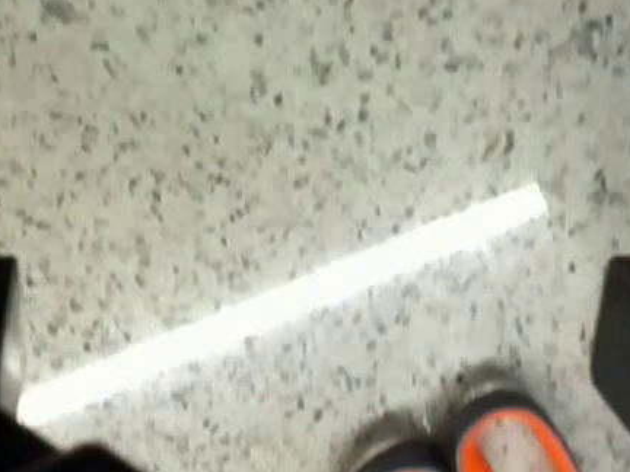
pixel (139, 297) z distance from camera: 30 centimetres
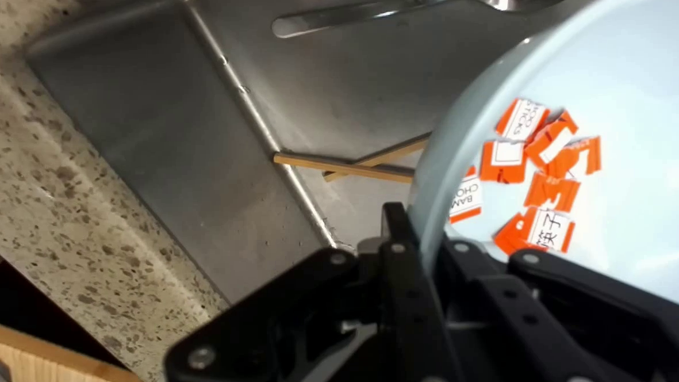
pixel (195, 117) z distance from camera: 27 centimetres
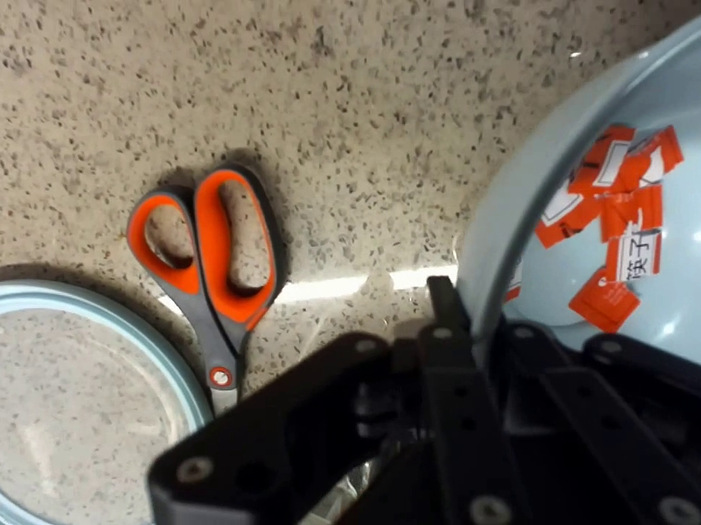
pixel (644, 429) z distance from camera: 9 centimetres
